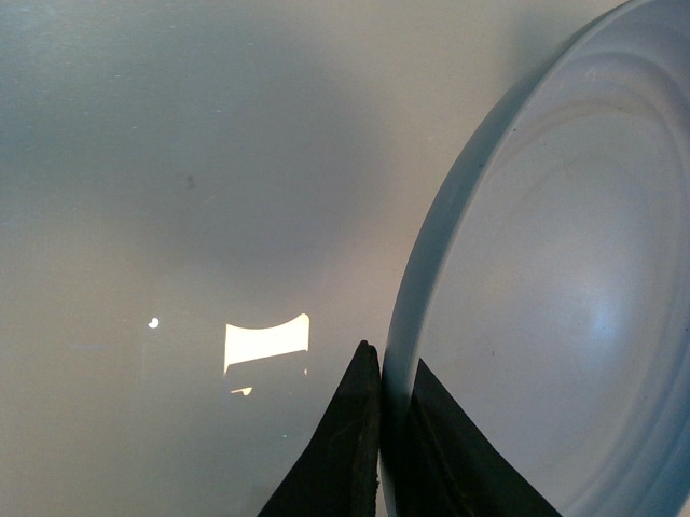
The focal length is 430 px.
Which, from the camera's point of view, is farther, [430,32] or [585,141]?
[430,32]

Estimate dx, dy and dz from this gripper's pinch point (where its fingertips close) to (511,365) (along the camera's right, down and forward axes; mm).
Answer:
(45, 11, 36)

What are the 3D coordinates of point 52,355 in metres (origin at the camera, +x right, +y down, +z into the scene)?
(-0.185, 0.058, 0.269)

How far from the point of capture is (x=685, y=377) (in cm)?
19.6

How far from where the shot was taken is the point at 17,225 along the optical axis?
0.848 feet

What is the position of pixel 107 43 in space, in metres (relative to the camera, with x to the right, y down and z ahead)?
(-0.153, -0.142, 0.274)

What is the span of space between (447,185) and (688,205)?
0.14m

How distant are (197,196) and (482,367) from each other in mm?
238

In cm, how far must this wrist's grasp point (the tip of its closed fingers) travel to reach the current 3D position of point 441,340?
2.4

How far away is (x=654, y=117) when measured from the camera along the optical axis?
15.1cm

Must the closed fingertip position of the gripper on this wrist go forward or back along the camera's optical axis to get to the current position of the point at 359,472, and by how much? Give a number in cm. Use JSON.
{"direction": "back", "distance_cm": 3.8}

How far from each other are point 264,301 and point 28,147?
17.8cm

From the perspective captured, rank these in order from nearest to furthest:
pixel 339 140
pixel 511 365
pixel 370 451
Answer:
1. pixel 370 451
2. pixel 511 365
3. pixel 339 140

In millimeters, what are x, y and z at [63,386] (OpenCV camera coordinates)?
(-180, 78, 272)

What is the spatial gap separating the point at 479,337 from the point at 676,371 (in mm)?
133

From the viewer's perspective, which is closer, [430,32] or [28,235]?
[28,235]

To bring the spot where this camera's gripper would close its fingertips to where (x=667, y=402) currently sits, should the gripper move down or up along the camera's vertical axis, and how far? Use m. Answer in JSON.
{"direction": "down", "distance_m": 0.041}

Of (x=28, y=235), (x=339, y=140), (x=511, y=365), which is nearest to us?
(x=511, y=365)

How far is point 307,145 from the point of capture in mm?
336

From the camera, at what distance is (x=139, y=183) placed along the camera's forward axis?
28.5 centimetres

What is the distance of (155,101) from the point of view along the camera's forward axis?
0.943ft

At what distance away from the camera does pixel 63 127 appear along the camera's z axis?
10.45 inches

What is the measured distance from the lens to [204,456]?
31.3 centimetres

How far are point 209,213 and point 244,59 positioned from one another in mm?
116

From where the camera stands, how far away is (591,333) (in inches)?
6.29

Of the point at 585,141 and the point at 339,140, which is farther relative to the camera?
the point at 339,140
